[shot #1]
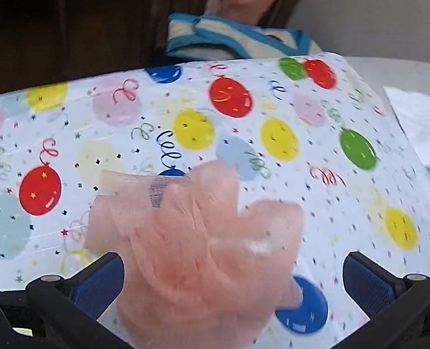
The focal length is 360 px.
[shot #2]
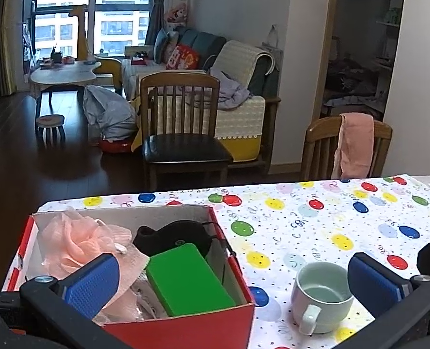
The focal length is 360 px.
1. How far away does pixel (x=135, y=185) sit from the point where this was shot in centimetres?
about 230.6 cm
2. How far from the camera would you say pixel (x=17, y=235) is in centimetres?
about 172.0 cm
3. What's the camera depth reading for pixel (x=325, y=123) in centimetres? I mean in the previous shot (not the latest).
about 36.0 cm
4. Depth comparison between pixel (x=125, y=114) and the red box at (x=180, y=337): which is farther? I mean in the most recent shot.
pixel (x=125, y=114)
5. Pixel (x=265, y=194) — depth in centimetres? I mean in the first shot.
about 30.0 cm
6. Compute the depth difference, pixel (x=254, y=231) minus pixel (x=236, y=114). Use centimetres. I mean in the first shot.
about -14.3 cm
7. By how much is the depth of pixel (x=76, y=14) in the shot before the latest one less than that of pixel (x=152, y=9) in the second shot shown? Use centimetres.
320.0 cm
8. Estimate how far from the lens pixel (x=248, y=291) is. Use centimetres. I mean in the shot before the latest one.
about 18.3 cm
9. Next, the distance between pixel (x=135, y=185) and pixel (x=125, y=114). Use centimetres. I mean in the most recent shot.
about 58.8 cm
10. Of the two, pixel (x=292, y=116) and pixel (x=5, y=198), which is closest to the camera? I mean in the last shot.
pixel (x=5, y=198)
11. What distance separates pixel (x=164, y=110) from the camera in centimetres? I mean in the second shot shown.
about 199.7 cm
